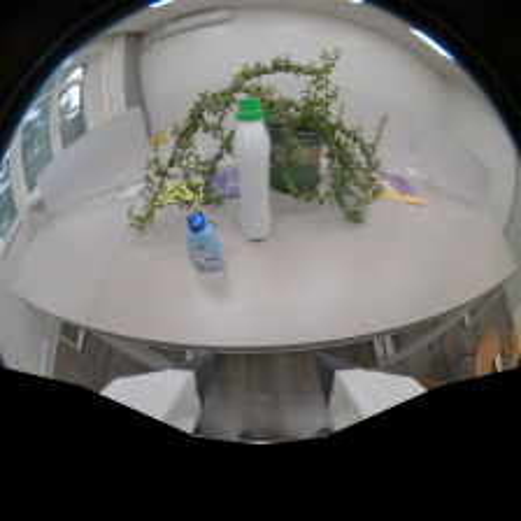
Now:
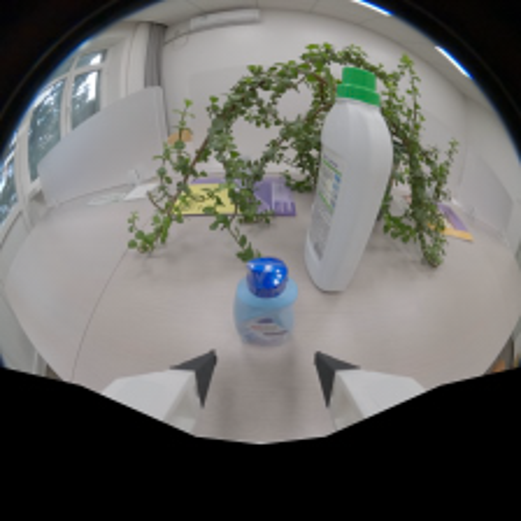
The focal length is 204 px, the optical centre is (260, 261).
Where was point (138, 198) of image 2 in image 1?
[131, 196]
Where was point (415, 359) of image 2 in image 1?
[322, 284]
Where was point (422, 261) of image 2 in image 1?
[345, 219]
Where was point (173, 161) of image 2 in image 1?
[153, 169]
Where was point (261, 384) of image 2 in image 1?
[205, 293]
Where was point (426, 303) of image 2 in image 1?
[341, 247]
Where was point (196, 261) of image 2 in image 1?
[173, 231]
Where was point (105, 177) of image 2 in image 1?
[101, 182]
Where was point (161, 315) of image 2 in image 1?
[151, 264]
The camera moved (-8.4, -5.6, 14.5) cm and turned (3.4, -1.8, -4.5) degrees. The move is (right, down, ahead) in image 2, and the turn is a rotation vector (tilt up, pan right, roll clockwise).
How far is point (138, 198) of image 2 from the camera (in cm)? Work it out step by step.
Match in image 1: (131, 196)
Lens distortion: too large to triangulate
Depth ~ 45.1 cm
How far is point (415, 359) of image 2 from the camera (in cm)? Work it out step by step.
Match in image 1: (322, 284)
Lens distortion: too large to triangulate
Depth ~ 17.1 cm
